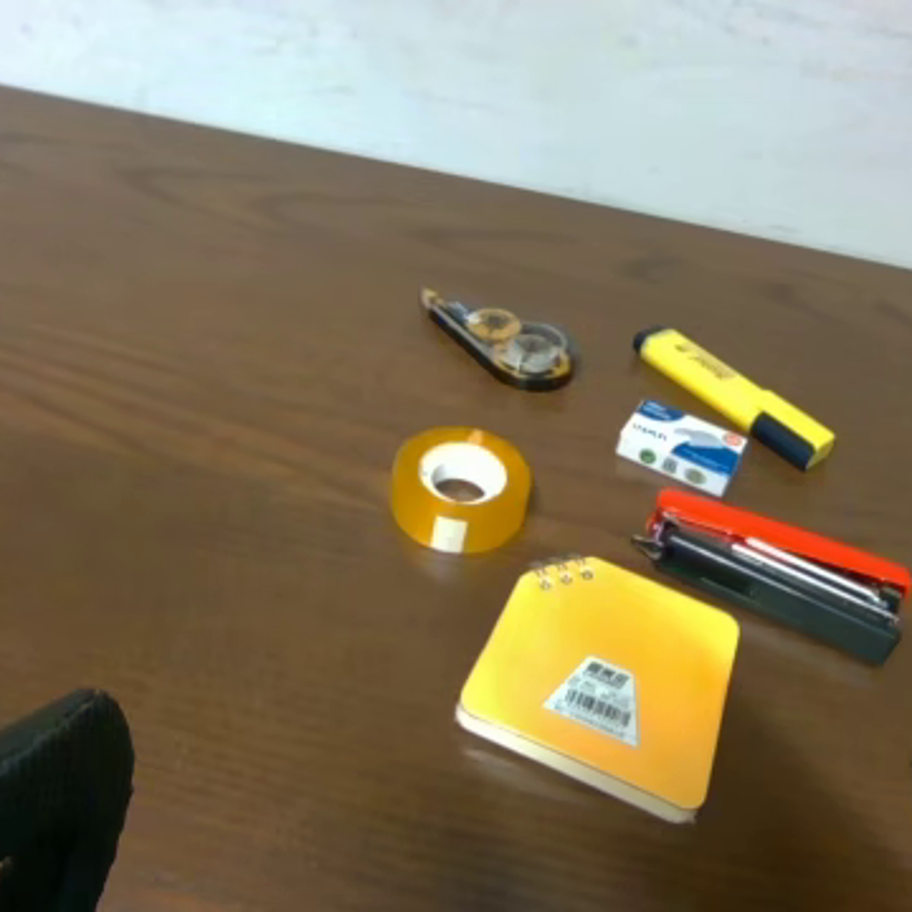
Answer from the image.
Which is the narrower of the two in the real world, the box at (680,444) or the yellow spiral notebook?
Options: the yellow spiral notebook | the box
the box
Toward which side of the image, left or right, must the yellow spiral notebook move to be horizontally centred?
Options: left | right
left
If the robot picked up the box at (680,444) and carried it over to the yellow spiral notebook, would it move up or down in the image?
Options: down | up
down
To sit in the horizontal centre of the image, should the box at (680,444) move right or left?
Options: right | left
left
